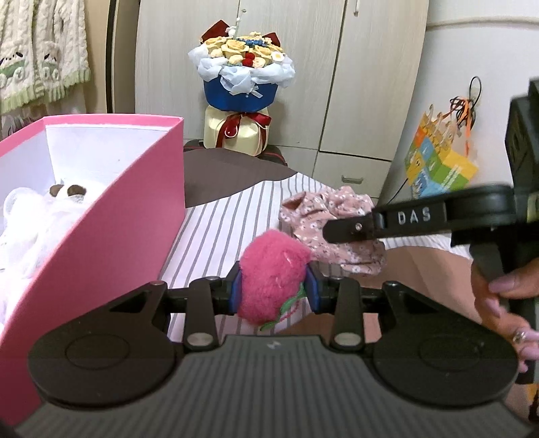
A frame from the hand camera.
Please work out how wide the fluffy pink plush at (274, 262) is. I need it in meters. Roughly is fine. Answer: 0.04 meters
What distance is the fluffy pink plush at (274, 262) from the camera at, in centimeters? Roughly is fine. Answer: 13 centimeters
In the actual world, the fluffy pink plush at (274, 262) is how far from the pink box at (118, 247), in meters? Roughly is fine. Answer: 0.09 meters
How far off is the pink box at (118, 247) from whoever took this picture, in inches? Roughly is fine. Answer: 5 inches
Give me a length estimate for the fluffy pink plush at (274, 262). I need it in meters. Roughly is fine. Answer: 0.05 meters
